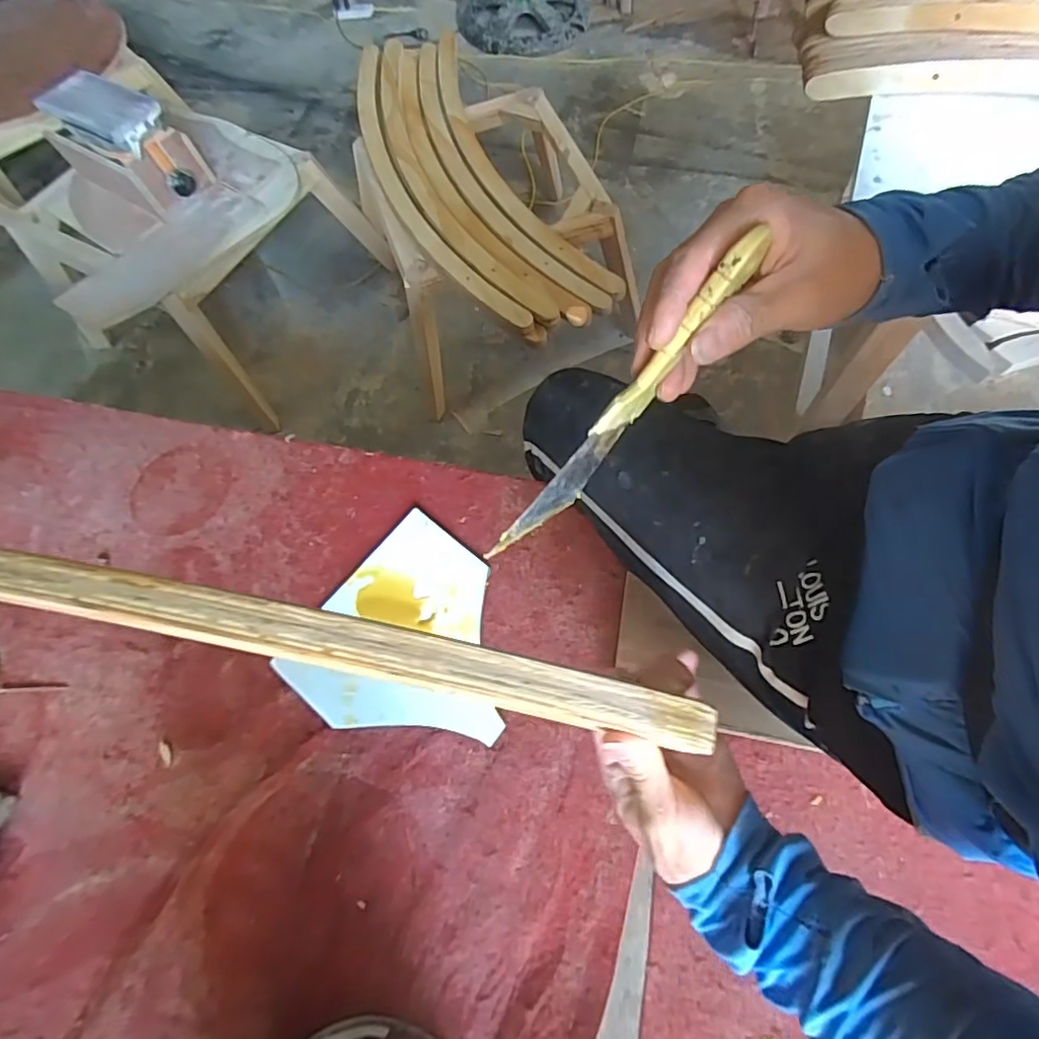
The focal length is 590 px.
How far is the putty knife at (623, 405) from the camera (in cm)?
29.1
